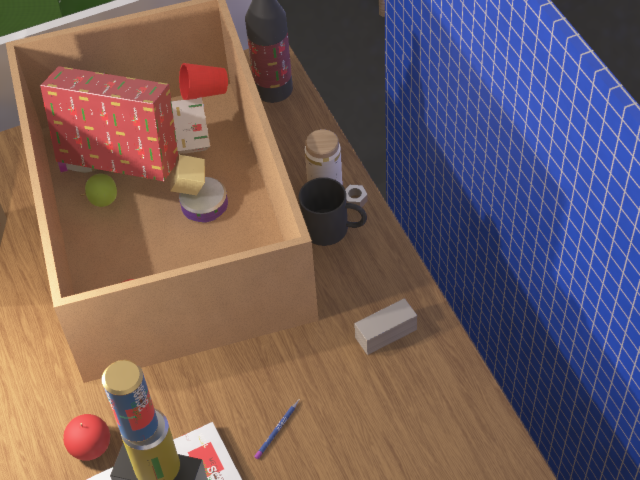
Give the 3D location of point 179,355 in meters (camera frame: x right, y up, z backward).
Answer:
(-0.232, -0.190, -1.996)

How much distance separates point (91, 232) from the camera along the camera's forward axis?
216.7 centimetres

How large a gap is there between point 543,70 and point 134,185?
780mm

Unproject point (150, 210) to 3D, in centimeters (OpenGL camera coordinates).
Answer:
(-30.7, 5.3, -219.1)

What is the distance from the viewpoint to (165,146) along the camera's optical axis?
6.832 ft

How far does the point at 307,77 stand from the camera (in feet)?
7.81

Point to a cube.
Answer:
(188, 175)

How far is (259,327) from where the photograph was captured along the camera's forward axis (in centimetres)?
199.8

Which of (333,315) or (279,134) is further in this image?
(279,134)

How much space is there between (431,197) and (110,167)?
32.79 inches

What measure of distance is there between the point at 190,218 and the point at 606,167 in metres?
0.75

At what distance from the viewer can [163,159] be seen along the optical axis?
6.838ft

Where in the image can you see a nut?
(358, 192)

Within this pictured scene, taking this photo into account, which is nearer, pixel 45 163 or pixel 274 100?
pixel 45 163

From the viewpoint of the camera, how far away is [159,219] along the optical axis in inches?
85.72

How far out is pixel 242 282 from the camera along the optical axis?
1.89 metres

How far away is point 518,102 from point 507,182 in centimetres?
21.6

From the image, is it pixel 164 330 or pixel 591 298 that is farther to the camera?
pixel 591 298

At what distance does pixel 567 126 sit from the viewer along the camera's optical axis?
6.270 feet
